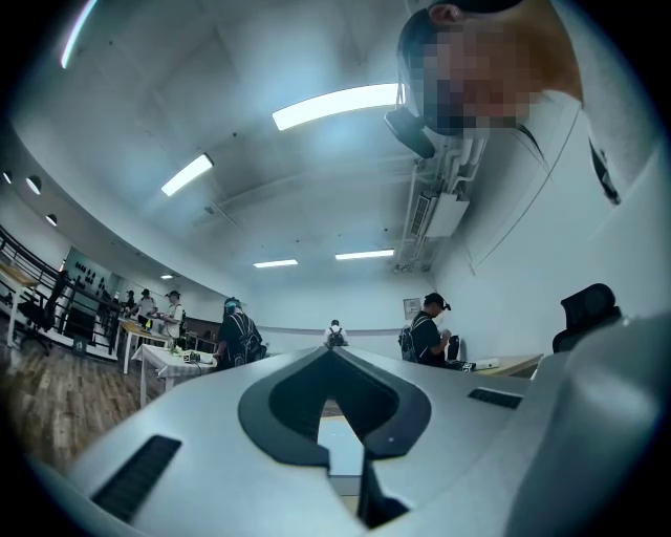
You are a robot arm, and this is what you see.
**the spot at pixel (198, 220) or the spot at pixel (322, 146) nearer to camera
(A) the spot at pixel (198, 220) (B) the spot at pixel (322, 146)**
B

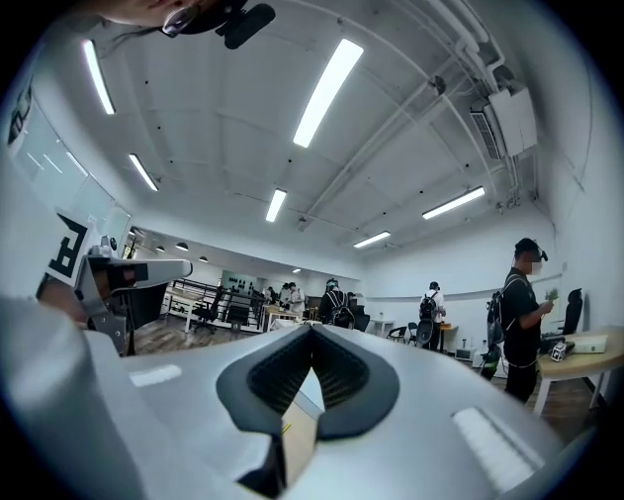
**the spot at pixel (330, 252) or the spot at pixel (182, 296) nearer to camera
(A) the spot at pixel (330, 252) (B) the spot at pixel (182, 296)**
B

